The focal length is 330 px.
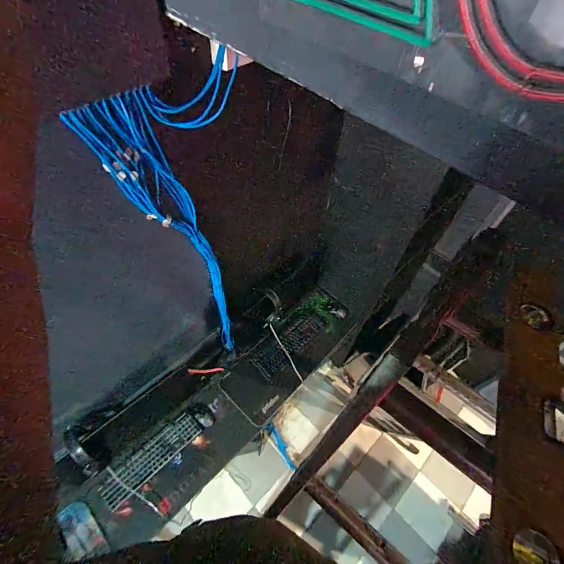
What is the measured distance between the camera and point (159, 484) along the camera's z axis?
131.5 centimetres

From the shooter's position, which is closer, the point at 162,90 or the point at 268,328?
the point at 162,90

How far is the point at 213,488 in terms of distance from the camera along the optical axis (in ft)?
6.31

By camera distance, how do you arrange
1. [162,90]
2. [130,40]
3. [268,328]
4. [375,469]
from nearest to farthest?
[130,40] < [162,90] < [268,328] < [375,469]

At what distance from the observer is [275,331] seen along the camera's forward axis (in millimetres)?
1624

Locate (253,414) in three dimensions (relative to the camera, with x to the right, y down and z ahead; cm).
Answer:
(-14.1, 64.7, 160.2)

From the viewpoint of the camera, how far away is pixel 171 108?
2.228 ft

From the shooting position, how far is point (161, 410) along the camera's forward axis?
138.6 cm

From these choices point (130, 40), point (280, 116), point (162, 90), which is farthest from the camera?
point (280, 116)

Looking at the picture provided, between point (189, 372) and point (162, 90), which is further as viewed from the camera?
point (189, 372)

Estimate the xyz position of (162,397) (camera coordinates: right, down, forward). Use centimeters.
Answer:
(-50.3, 48.6, 138.5)

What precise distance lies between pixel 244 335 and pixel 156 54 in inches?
46.91

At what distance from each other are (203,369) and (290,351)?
0.44 m

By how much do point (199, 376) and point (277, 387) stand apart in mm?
392

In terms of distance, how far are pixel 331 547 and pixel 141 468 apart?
1.23 m

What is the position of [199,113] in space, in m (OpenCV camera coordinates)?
(-0.179, -0.367, 0.716)

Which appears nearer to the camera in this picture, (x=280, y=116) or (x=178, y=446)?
(x=280, y=116)

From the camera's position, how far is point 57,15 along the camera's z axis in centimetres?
46.5

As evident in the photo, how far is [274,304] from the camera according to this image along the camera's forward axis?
1.49m

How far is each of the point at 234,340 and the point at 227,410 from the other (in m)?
0.32

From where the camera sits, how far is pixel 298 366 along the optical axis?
66.15 inches

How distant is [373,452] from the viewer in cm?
233.1

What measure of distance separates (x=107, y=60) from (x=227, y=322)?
1112mm
